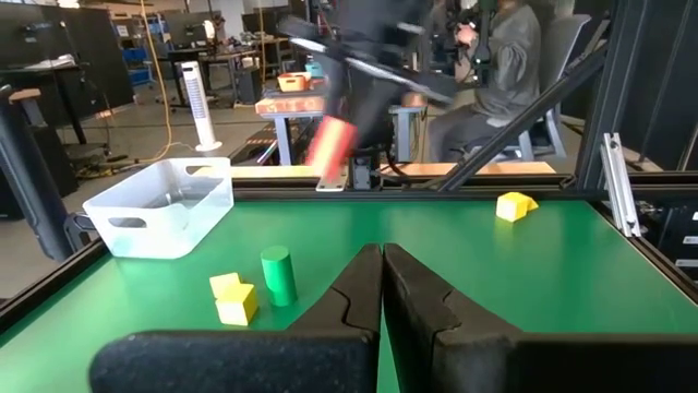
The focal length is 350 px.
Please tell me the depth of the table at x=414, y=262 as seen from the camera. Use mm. approx. 90 mm
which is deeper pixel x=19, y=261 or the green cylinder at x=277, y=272 pixel x=19, y=261
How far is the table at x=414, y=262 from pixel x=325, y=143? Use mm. approx. 272 mm
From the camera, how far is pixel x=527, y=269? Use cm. approx. 41.6 cm
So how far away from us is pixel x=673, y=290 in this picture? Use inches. approx. 14.5 in
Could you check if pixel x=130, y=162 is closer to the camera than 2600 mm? no
